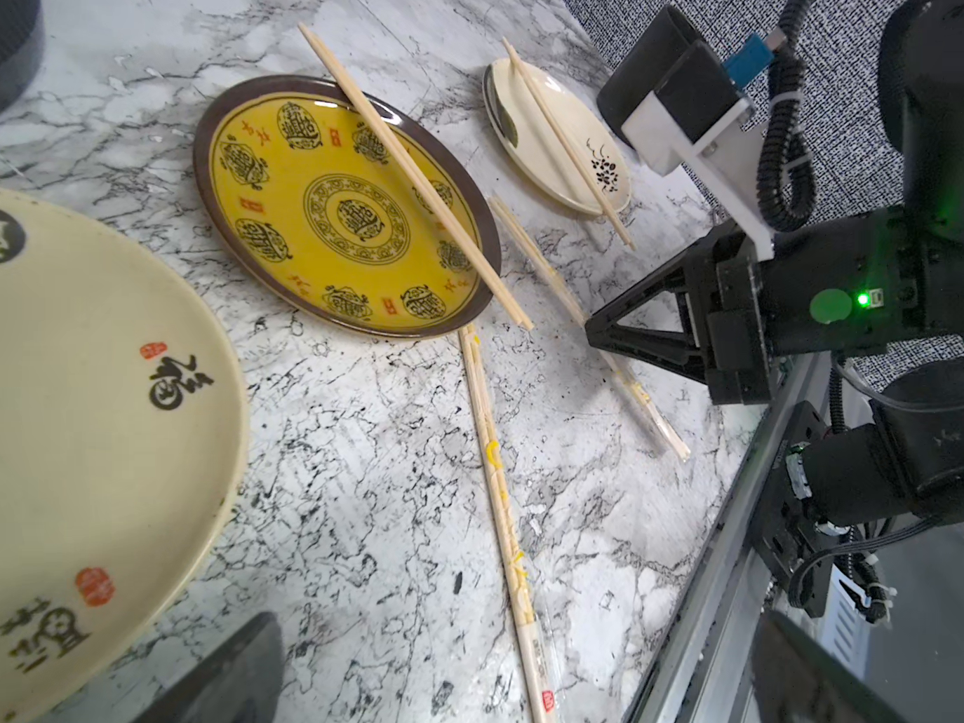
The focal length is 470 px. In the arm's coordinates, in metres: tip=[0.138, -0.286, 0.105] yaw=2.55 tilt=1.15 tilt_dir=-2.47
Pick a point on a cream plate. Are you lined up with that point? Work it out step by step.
Cream plate: at (32, 386)
Going straight down, the gripper lands at: (355, 660)
Offset right in the image ≈ -0.111 m
Offset up in the image ≈ 0.064 m
Image right, in the arm's axes = (cos(yaw), sin(yaw)) = (cos(2.55), sin(2.55)) = (-0.830, 0.558)
Image up, in the arm's axes = (-sin(yaw), cos(yaw)) = (-0.558, -0.830)
Move = offset right × image right + offset up × image up = -0.111 × (-0.830, 0.558) + 0.064 × (-0.558, -0.830) = (0.056, -0.115) m
Target = tip + move = (0.138, -0.286) + (0.056, -0.115) = (0.194, -0.401) m
Length of the move = √(0.056² + (-0.115)²) = 0.128 m
Lined up (within 0.02 m)? 0.128 ≥ 0.02, so no
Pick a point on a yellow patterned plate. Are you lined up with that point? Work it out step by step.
Yellow patterned plate: at (322, 220)
Going straight down, the gripper lands at: (355, 660)
Offset right in the image ≈ -0.049 m
Offset up in the image ≈ 0.170 m
Image right, in the arm's axes = (cos(yaw), sin(yaw)) = (cos(2.55), sin(2.55)) = (-0.830, 0.558)
Image up, in the arm's axes = (-sin(yaw), cos(yaw)) = (-0.558, -0.830)
Move = offset right × image right + offset up × image up = -0.049 × (-0.830, 0.558) + 0.170 × (-0.558, -0.830) = (-0.054, -0.168) m
Target = tip + move = (0.138, -0.286) + (-0.054, -0.168) = (0.084, -0.454) m
Length of the move = √((-0.054)² + (-0.168)²) = 0.176 m
Lined up (within 0.02 m)? 0.176 ≥ 0.02, so no
